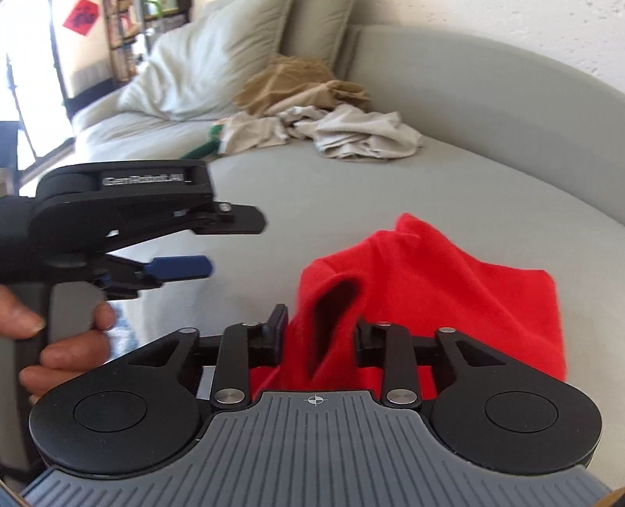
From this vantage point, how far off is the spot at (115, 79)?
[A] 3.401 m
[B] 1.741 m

[B] 1.741 m

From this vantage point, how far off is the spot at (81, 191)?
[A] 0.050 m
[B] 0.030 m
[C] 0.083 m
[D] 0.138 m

[C] 0.083 m

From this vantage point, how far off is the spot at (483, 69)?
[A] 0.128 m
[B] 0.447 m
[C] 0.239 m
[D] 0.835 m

[B] 0.447 m

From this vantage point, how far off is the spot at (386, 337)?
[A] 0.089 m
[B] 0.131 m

[A] 0.089 m

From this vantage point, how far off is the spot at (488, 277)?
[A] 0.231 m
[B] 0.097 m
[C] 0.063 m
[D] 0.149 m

[A] 0.231 m

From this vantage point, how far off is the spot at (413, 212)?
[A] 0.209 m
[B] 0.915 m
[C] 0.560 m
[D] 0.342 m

[D] 0.342 m

